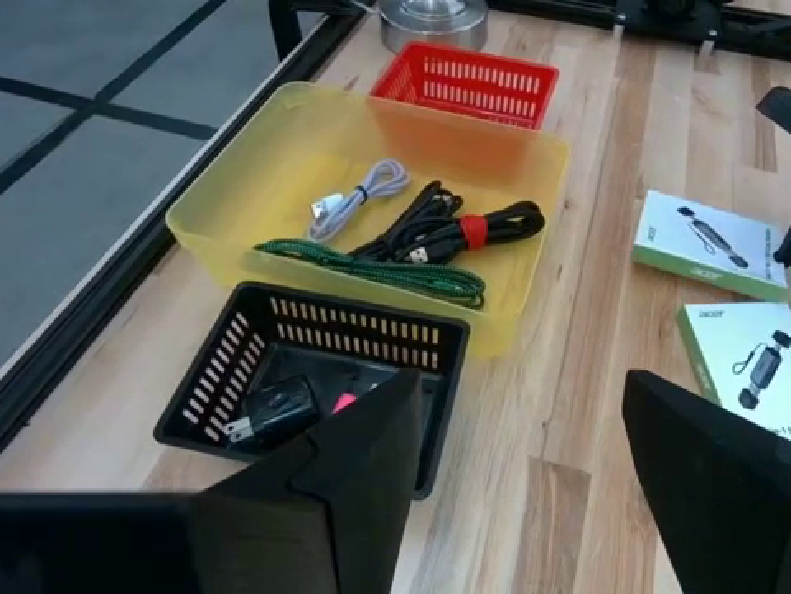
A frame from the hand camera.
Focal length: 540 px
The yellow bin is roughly 260 mm across.
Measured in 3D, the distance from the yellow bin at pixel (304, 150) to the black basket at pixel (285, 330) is 199 mm.
